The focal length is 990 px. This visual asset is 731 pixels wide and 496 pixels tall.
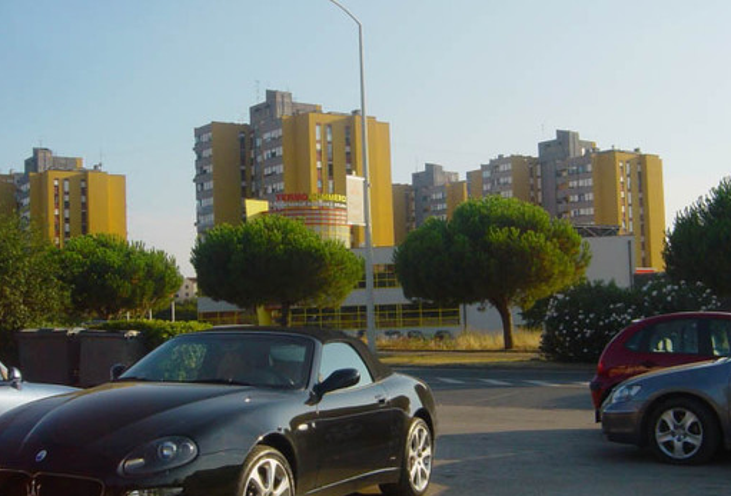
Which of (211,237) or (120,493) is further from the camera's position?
(211,237)

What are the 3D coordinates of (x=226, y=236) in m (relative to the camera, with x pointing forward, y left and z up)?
(58.51, 8.19, 0.67)

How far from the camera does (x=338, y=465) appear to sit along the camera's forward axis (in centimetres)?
679

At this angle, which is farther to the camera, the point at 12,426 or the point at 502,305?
the point at 502,305

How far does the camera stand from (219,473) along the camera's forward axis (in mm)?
5593

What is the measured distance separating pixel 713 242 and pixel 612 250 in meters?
43.5

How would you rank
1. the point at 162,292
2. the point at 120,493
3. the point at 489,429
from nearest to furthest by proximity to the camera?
the point at 120,493, the point at 489,429, the point at 162,292

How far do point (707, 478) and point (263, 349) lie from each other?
14.4 ft

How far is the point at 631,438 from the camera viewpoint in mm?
9808

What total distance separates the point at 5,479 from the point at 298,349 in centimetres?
220

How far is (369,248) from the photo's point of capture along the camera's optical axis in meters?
30.6

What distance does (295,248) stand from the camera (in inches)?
2254

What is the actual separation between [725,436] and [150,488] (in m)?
6.09

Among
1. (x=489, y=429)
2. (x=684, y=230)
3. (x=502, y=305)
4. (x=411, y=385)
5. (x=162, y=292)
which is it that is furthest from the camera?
(x=162, y=292)

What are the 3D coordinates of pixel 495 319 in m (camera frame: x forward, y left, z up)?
(74.49, -9.80, -5.39)

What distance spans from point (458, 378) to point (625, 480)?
17.0 meters

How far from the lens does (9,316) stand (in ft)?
63.3

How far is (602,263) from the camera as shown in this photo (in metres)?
76.1

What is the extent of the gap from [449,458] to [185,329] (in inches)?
318

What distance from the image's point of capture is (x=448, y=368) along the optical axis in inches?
1204

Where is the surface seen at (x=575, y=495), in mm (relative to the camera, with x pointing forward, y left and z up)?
(7957, -1693, -1993)

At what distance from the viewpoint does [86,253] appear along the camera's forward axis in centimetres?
6503
